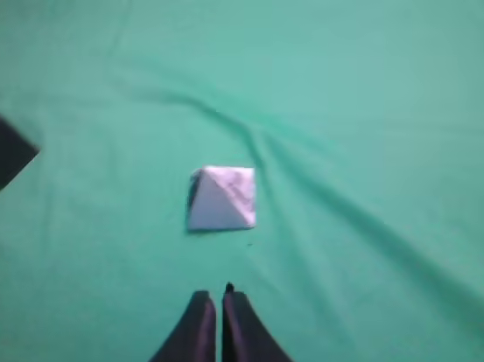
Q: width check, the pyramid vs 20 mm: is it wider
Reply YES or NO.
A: YES
